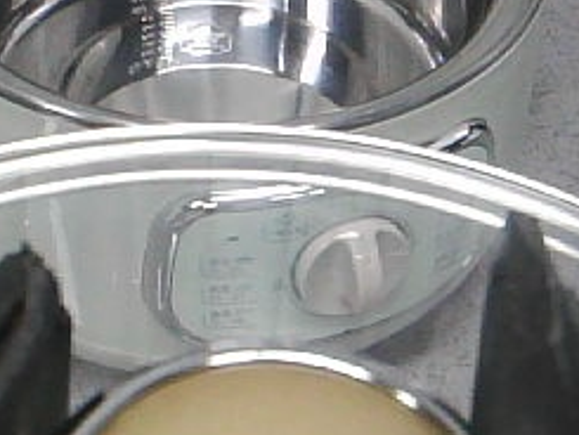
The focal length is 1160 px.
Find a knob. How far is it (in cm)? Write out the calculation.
Pixel: (350, 268)
Opposite edges: (294, 265), (407, 265)
Apparent size = 407 − 294 = 113 px
Actual size ≈ 3.3 cm
Distance from the camera = focal length × actual size ÷ apparent size = 1160 × 3.3 ÷ 113 = 33.9 cm
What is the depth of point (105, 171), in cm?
20.6
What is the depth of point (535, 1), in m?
0.387
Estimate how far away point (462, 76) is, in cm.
35.7
